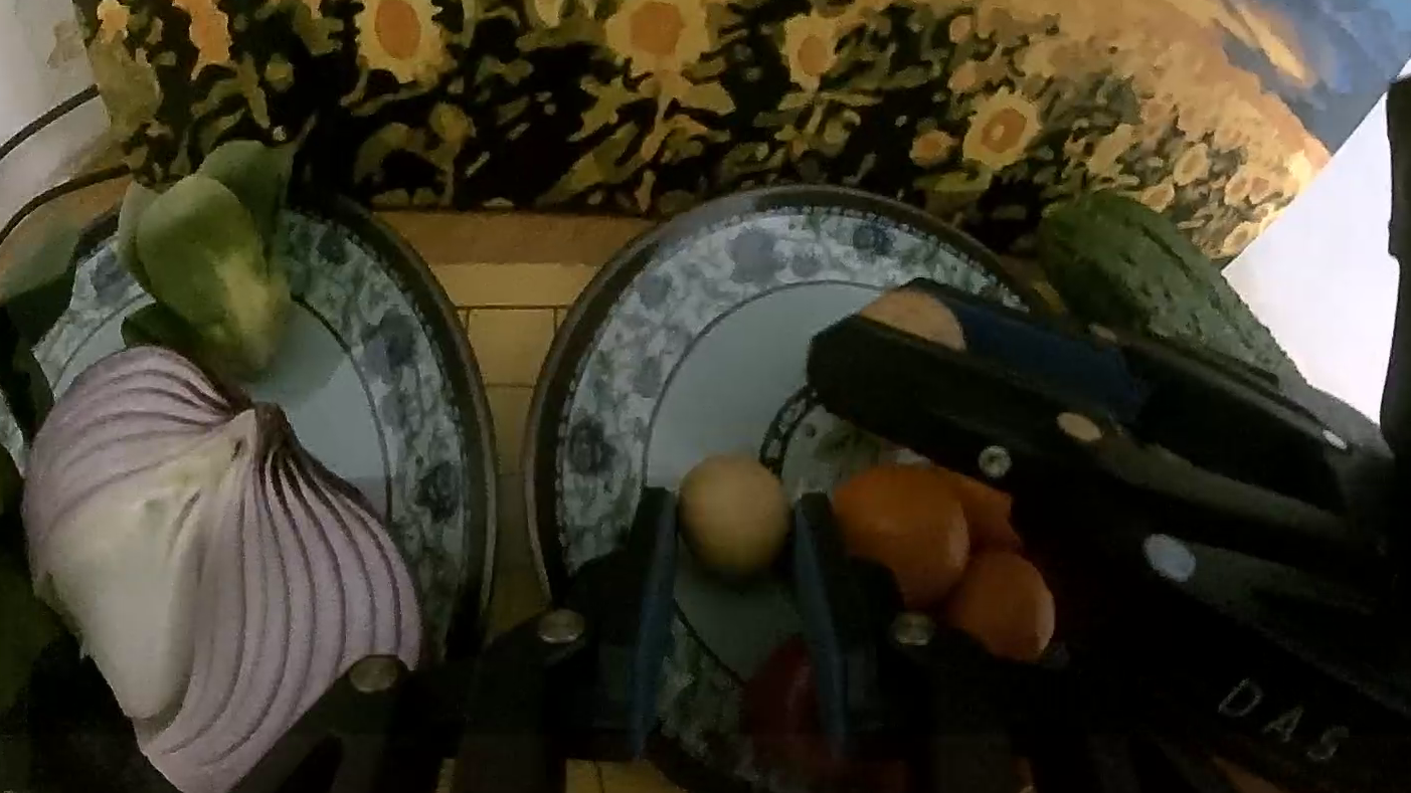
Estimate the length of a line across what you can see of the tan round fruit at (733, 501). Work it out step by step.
Real span ~ 2.6 cm
Edge pixels: (728, 454), (742, 576)
Span in the image = sqrt((742 - 728)**2 + (576 - 454)**2) = 123 px
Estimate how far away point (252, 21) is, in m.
0.100
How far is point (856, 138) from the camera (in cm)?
17.1
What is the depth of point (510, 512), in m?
0.130
